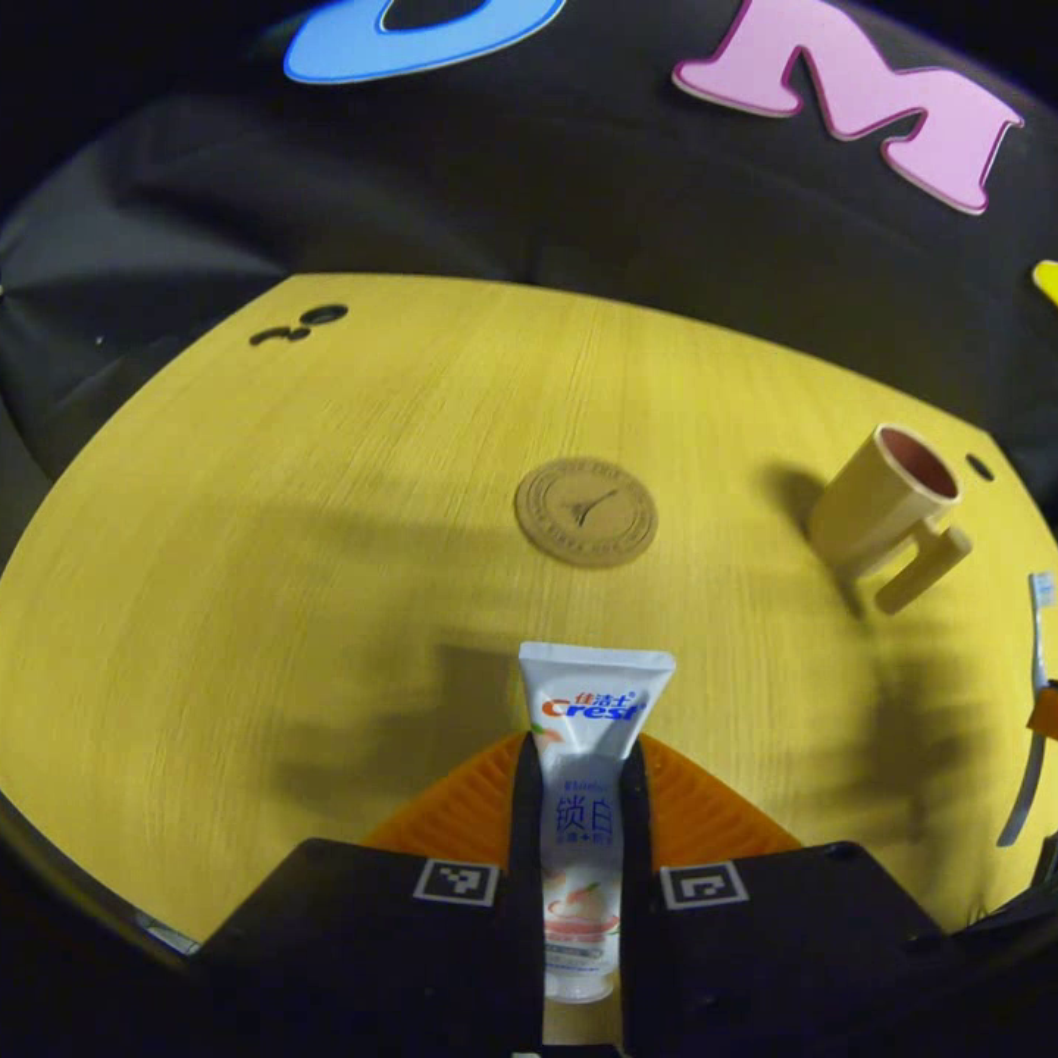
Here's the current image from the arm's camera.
Does the width of the round coaster exceed 60 millimetres? Return a boolean.
Answer:
True
Need depth of the cup from the camera.
Answer:
244 millimetres.
Compare the depth of the toothpaste tube and the round coaster; which is closer to the camera?
Answer:
The toothpaste tube.
